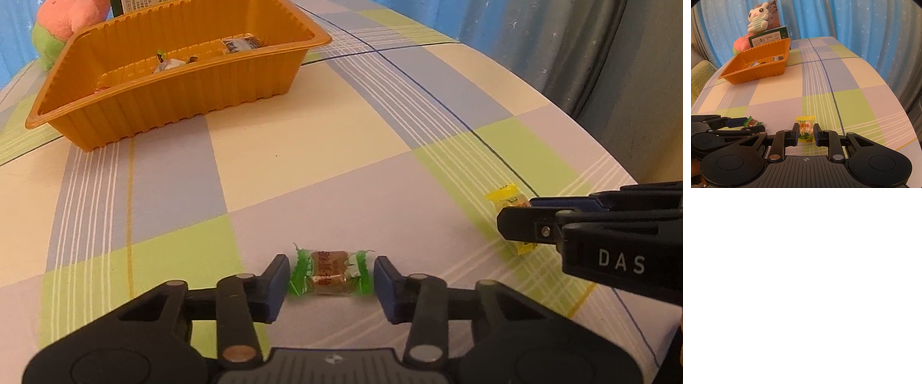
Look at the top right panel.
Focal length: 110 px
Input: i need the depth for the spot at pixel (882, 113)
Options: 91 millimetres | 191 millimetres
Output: 191 millimetres
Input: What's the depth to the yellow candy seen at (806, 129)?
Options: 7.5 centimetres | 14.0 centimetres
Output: 14.0 centimetres
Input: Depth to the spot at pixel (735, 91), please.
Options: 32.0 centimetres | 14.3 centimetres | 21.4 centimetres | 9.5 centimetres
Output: 32.0 centimetres
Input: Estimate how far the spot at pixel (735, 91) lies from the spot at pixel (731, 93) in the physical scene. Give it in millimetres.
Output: 16 millimetres.
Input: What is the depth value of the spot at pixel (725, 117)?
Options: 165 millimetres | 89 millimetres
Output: 165 millimetres
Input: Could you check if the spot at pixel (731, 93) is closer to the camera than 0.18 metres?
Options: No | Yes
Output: No
